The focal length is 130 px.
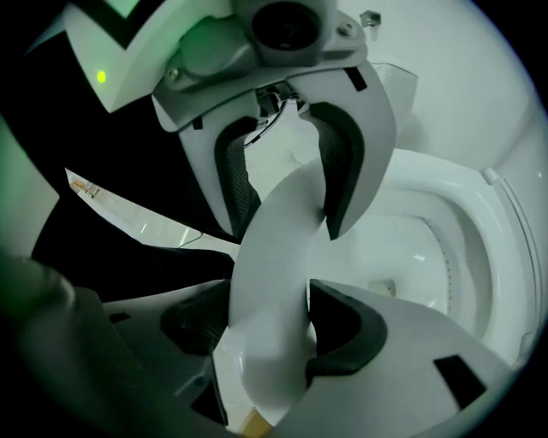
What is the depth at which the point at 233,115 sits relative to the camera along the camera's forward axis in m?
0.066

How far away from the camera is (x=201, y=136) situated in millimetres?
76

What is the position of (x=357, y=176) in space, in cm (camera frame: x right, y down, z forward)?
(6.1, -2.9, 8.2)

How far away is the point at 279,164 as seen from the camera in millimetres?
856

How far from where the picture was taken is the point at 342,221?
0.341 ft

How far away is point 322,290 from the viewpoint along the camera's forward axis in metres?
0.057

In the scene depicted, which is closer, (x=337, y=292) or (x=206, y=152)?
(x=337, y=292)

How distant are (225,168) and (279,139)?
1106mm

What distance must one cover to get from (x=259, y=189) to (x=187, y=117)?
2.407 ft

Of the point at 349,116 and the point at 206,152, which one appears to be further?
the point at 206,152

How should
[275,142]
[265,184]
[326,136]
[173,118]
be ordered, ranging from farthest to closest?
[275,142]
[265,184]
[326,136]
[173,118]

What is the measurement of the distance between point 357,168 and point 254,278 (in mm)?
96

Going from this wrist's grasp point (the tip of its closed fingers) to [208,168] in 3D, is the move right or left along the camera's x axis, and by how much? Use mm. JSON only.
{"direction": "left", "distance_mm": 44}

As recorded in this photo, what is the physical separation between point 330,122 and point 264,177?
2.615 feet

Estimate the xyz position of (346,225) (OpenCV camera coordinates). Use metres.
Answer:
(0.065, 0.008, 0.106)

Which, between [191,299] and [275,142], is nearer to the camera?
[191,299]

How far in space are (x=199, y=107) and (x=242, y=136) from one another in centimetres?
3.6

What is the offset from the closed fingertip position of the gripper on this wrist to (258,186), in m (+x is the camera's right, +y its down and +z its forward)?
(-0.086, -0.248, 0.698)

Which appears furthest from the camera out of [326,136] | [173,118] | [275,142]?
[275,142]

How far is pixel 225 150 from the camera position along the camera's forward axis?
83mm

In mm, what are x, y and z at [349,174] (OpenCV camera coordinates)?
(55, -30, 82)

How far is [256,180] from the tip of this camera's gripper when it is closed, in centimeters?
78.5

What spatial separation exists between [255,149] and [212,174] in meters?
1.072

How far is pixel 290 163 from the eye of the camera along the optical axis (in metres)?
0.835

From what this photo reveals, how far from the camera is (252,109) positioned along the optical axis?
63mm

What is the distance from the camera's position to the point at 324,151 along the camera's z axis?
10.6cm

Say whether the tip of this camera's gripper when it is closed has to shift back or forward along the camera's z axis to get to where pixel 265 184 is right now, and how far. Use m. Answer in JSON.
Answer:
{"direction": "forward", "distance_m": 0.689}
